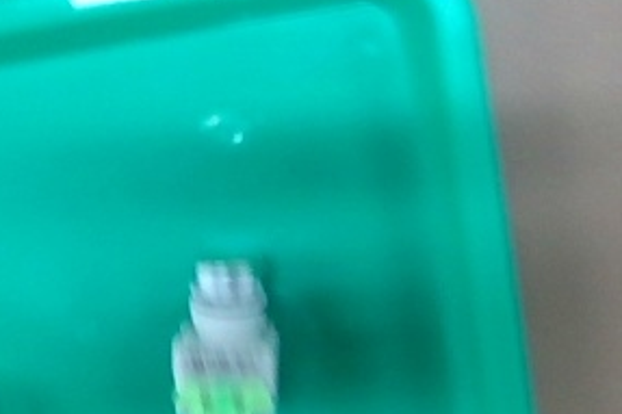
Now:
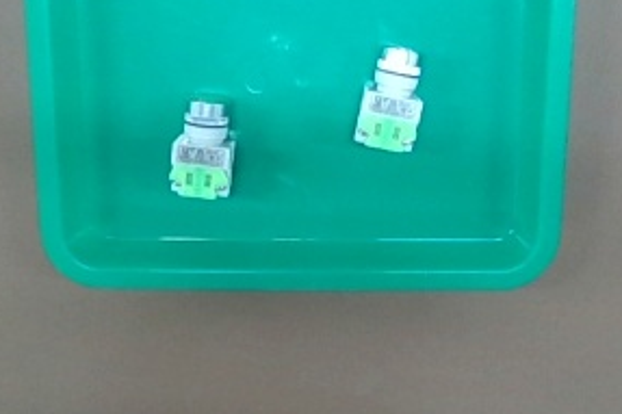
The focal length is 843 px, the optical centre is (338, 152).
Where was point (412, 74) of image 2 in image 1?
[248, 300]
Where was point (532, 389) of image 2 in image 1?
out of view
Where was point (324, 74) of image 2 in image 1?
[119, 311]
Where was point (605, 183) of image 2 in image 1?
[609, 398]
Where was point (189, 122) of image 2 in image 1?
out of view
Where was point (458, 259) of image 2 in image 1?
out of view
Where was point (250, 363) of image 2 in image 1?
out of view
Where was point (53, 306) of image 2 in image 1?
out of view
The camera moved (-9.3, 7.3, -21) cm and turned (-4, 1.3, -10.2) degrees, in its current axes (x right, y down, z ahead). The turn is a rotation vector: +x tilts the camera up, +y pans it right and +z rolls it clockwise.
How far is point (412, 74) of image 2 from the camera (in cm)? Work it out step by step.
In image 1: (248, 300)
Lens distortion: small
With the camera's turn undone = (248, 300) rotated by (4, -1.3, 10.2) degrees = (210, 221)
Parallax in x = 210 − 412 = -202 px
Pixels from centre = 210 − 338 = -128 px
Depth = (focal length × move right − pixels from centre × move ahead) / parallax = (843 × (-9.3) − (-128) × (-21)) / (-202) = (-7839.9 − 2688) / (-202) = -10527.9 / (-202) = 52.1 cm
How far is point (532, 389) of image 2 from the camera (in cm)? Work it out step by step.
In image 1: out of view, so can't triangulate
Estimated depth ≈ 59.1 cm
